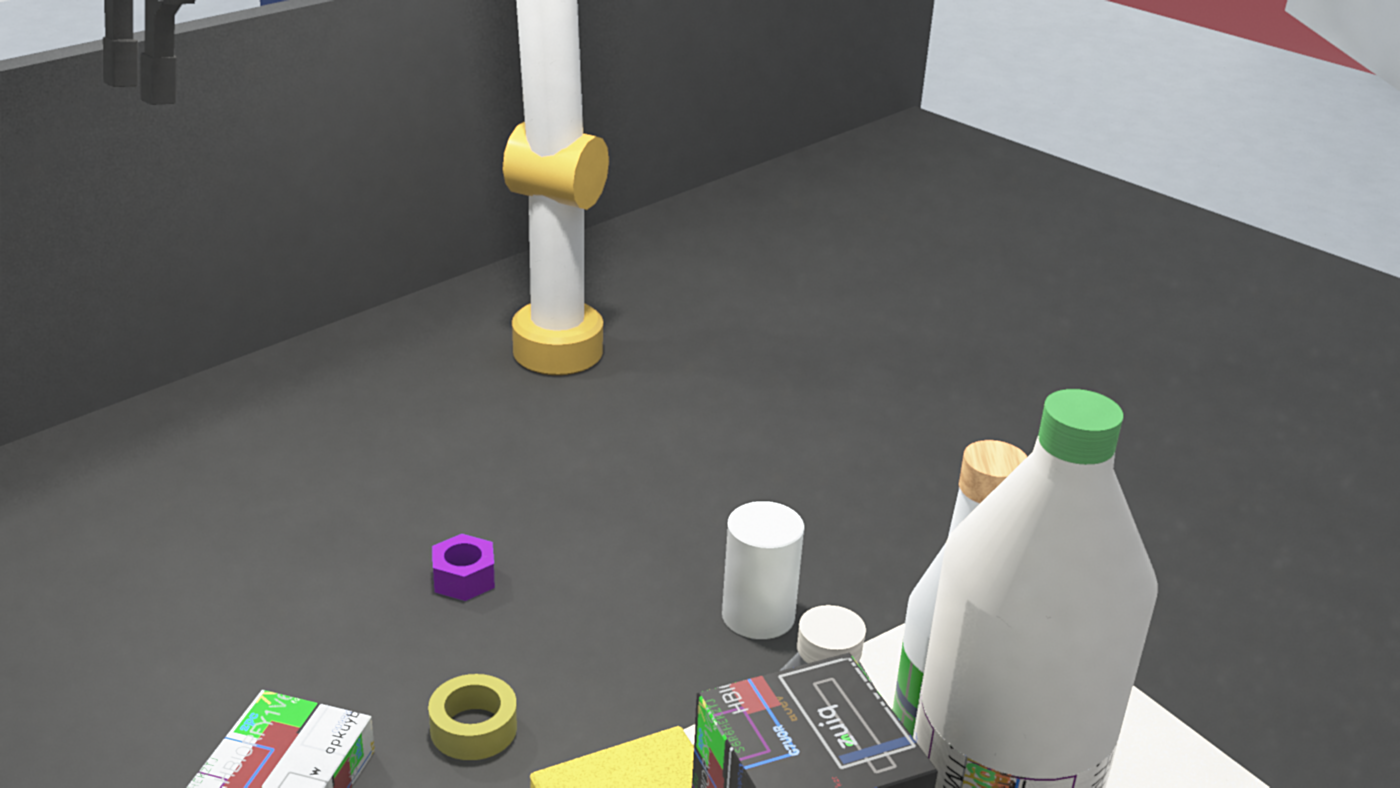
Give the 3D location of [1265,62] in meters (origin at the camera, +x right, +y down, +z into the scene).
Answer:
(1.845, -1.081, 4.794)

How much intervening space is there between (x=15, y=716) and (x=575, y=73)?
0.56 meters

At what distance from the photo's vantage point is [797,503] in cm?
104.3

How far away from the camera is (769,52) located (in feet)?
4.93

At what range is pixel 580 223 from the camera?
1133mm

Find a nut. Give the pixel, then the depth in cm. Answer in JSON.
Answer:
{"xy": [463, 567], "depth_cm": 93.4}

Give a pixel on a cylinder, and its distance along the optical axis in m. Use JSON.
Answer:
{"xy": [762, 569], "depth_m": 0.888}

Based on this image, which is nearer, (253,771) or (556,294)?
(253,771)

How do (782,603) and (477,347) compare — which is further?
(477,347)

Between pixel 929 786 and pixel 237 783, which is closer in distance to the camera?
pixel 929 786

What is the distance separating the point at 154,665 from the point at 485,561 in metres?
0.21

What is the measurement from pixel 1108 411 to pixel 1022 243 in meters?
0.88

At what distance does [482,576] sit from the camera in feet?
3.07

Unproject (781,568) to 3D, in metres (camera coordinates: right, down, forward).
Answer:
(0.049, 0.106, 0.891)

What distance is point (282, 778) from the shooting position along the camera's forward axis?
2.518ft

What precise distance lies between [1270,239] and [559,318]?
74.4 cm

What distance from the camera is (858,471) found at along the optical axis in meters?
1.08

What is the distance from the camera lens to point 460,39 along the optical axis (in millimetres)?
1212

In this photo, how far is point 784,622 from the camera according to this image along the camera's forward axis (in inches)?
36.11
